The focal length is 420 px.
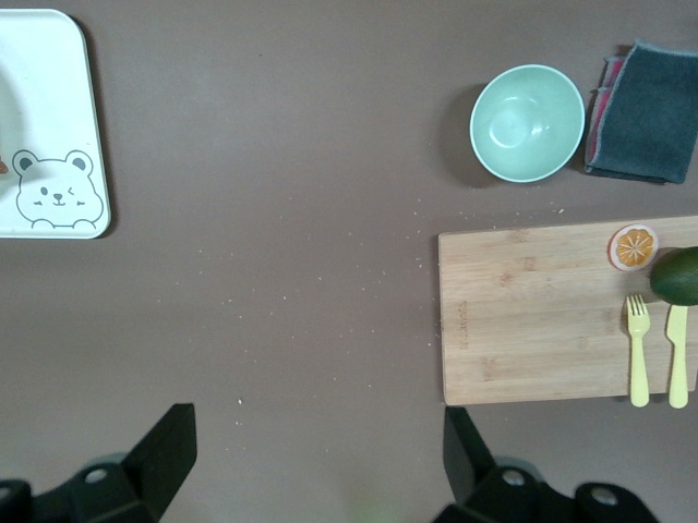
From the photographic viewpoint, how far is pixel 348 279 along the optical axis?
55.3 centimetres

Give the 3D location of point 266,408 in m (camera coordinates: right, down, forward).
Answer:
(-0.123, 0.209, 0.608)

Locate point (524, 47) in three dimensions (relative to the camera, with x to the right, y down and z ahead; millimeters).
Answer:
(195, -245, 474)

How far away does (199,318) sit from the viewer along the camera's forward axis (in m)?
0.577

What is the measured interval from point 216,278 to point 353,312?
189 millimetres

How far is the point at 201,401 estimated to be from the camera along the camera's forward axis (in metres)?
0.610

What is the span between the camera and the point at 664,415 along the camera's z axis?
577 millimetres

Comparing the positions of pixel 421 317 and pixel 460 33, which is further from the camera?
pixel 421 317

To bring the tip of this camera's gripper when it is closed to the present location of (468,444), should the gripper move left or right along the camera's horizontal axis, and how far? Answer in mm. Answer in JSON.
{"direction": "right", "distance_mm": 44}

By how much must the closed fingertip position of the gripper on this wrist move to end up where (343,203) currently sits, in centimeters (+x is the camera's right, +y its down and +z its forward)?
(0.0, -13.5, 36.5)

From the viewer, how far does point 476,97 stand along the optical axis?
490mm

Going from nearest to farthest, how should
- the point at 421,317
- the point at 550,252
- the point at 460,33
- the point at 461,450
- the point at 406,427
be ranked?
the point at 461,450, the point at 460,33, the point at 550,252, the point at 421,317, the point at 406,427

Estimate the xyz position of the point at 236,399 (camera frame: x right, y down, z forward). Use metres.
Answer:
(-0.167, 0.196, 0.607)

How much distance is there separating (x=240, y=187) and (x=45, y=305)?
32.9 cm

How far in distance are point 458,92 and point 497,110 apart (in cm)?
5.1

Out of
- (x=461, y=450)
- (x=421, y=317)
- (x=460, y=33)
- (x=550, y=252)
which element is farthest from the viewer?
(x=421, y=317)

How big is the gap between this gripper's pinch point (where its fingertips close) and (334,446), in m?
0.501

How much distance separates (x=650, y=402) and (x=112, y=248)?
75.8cm

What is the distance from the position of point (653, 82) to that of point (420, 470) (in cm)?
58.0

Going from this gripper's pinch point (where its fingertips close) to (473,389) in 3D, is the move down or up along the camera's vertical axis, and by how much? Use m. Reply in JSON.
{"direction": "down", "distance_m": 0.111}

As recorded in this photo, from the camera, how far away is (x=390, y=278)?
549 mm

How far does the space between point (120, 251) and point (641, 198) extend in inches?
26.20

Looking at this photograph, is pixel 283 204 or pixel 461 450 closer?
pixel 461 450

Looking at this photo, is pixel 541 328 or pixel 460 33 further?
pixel 541 328

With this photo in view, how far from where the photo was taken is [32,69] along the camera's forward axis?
1.660ft

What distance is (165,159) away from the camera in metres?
0.526

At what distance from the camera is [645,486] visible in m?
0.606
